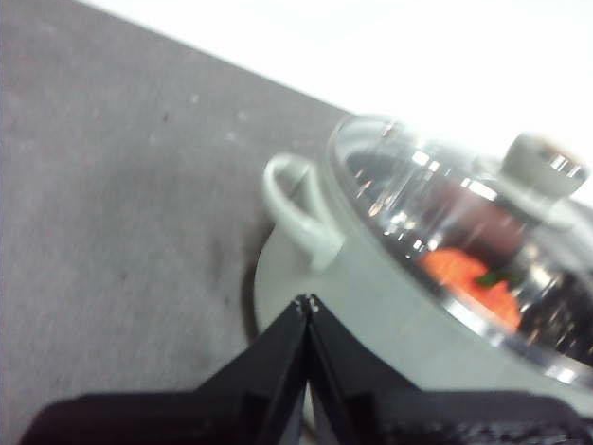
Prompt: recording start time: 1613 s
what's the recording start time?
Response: the recording start time is 1613 s.

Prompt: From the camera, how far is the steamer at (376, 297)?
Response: 8.3 inches

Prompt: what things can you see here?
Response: a lidded pot, something orange inside, a dark grey surface, black gripper

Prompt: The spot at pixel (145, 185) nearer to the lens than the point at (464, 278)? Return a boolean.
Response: False

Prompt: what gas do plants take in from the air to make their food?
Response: carbon dioxide

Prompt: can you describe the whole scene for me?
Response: a pale pot with a clear lid sits on a dark grey surface, and something orange with a bit of green shows through the lid. a black gripper reaches in from the bottom edge. the background at the top is bright white.

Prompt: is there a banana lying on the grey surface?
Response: no, there's no banana on the grey surface.

